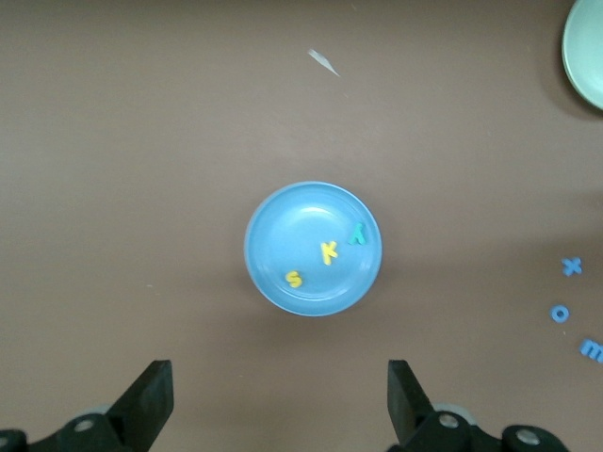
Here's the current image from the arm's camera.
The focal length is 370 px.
**For my lab report, what is the width of the blue plate seen at column 313, row 237?
(A) 197 mm (B) 98 mm**
(A)

